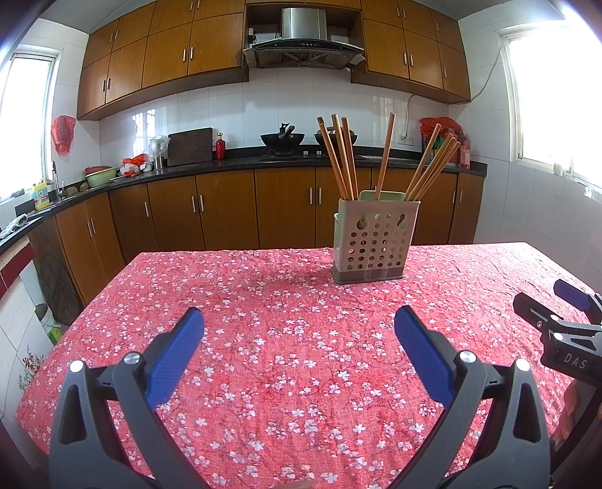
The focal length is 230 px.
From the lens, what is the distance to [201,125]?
5.551ft

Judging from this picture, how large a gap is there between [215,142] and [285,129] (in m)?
0.70

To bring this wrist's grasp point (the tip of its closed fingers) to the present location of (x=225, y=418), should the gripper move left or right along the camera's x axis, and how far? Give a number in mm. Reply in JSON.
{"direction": "left", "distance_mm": 71}

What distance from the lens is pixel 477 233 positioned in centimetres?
171.6

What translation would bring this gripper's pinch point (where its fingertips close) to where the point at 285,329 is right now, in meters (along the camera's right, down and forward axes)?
(-0.019, 0.074, 0.157)

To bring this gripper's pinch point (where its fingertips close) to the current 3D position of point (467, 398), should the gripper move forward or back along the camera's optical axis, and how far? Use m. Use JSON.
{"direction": "back", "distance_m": 0.086}

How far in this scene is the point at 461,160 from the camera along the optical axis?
1.59 metres

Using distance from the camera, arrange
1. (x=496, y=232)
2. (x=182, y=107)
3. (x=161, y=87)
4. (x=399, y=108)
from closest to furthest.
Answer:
(x=161, y=87)
(x=496, y=232)
(x=182, y=107)
(x=399, y=108)

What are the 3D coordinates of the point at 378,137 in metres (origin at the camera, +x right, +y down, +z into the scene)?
(0.722, -1.000, 1.893)

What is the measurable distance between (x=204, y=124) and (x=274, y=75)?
742 mm

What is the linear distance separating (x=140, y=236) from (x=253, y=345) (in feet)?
5.41

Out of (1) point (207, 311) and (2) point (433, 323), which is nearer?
(2) point (433, 323)

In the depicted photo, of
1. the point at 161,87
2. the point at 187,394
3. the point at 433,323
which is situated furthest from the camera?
the point at 161,87

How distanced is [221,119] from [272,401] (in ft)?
6.75

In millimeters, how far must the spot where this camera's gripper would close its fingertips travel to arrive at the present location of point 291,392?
133

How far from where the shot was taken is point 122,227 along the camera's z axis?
1387 millimetres

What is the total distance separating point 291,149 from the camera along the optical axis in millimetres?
1568

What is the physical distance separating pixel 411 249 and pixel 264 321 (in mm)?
386

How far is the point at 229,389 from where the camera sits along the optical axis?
0.20m

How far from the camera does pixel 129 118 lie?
1531 mm

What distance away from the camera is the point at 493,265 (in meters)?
0.42

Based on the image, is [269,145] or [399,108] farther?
[399,108]

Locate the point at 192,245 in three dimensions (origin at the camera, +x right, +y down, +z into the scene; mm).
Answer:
(-764, 0, 1515)

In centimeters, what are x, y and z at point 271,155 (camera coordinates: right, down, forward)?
(-21.8, -68.0, 164.3)

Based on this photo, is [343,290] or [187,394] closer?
[187,394]

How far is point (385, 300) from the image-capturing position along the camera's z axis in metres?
0.34

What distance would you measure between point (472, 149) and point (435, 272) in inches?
81.88
